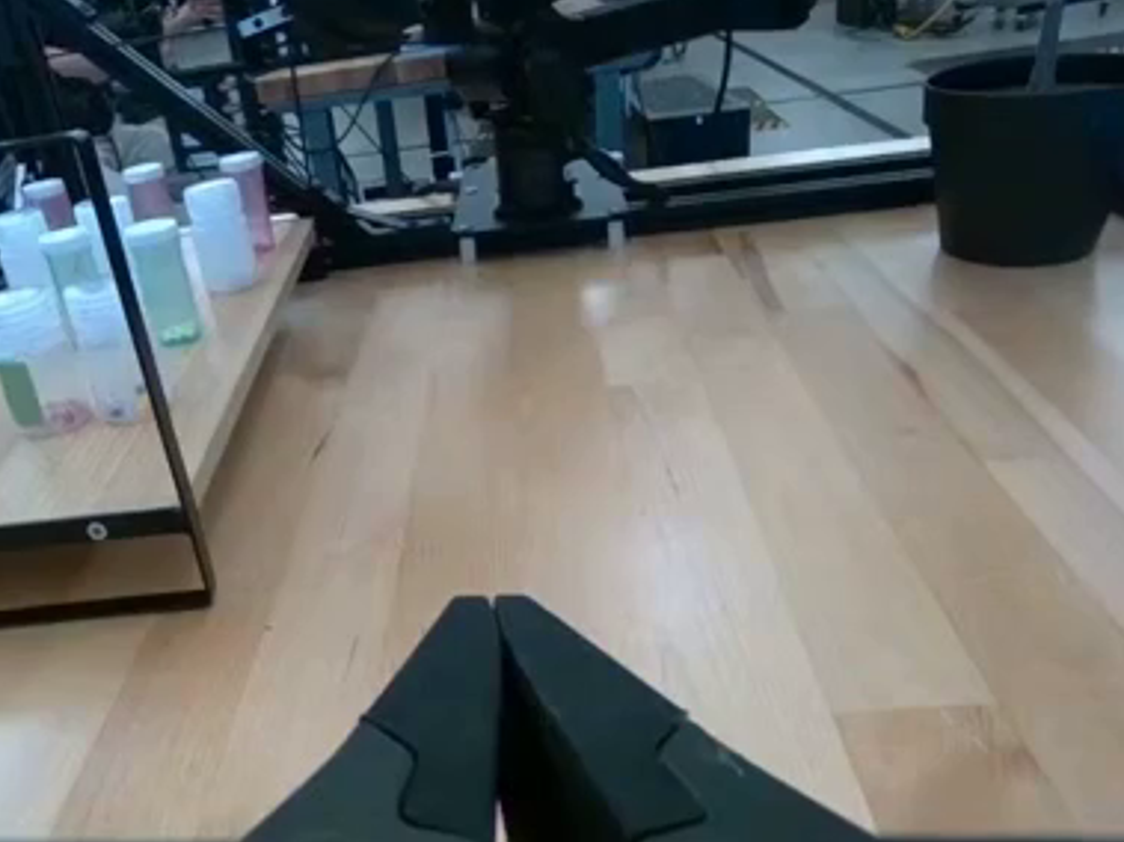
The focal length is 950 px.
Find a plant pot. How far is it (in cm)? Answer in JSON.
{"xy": [1033, 152], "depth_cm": 51.7}
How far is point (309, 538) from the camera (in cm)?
40.5
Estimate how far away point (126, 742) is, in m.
0.310
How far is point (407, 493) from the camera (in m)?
0.426
